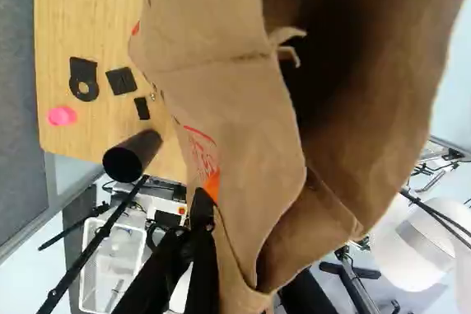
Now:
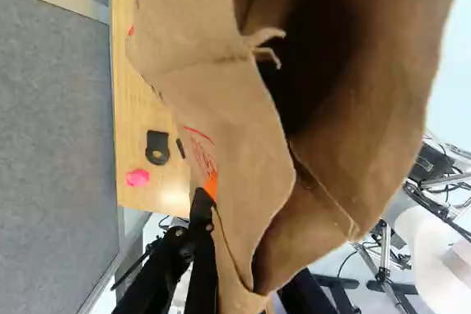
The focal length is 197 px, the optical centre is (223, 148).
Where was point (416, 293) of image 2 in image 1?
[365, 277]
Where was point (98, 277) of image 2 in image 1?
[14, 230]
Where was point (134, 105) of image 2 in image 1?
[56, 24]
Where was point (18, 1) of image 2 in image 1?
out of view
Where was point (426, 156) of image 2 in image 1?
hidden
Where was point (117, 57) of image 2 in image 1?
out of view
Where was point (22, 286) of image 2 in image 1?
out of view
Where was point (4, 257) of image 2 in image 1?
out of view
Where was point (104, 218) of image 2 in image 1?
[22, 161]
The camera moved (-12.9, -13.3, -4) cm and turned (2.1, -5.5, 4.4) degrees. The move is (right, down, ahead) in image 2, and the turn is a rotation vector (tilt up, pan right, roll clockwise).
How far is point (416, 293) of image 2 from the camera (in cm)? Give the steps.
Same point in image 1: (365, 277)
Lens distortion: too large to triangulate
Estimated depth ≈ 173.3 cm
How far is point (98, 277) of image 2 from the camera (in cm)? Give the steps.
Same point in image 1: (14, 230)
Lens distortion: too large to triangulate
Estimated depth ≈ 69.0 cm
